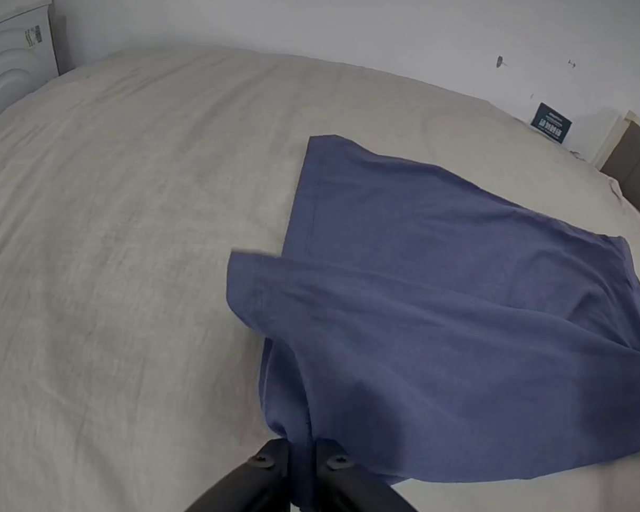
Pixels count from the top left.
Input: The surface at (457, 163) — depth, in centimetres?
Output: 40.5 centimetres.
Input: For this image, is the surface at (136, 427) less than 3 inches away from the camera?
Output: No.
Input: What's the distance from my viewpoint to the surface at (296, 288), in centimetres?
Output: 20.0 centimetres.
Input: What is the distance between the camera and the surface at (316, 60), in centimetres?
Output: 77.3 centimetres.
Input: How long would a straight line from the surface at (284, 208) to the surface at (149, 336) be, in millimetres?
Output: 155 millimetres.
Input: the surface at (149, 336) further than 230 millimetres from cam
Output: No.
